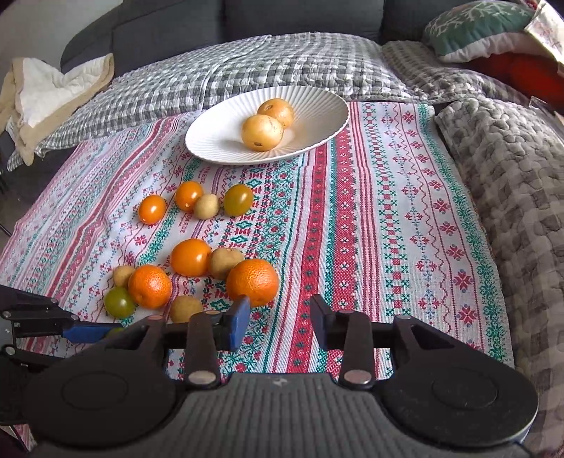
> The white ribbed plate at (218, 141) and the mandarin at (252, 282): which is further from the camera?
It would be the white ribbed plate.
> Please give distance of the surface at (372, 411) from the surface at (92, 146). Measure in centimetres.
My estimate is 69 centimetres.
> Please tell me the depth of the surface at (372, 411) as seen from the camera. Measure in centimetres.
It's 4 centimetres away.
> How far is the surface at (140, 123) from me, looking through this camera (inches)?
Maybe 19 inches.
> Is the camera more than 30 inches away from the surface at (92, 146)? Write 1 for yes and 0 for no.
0
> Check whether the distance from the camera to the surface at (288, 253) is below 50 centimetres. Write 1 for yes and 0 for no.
1
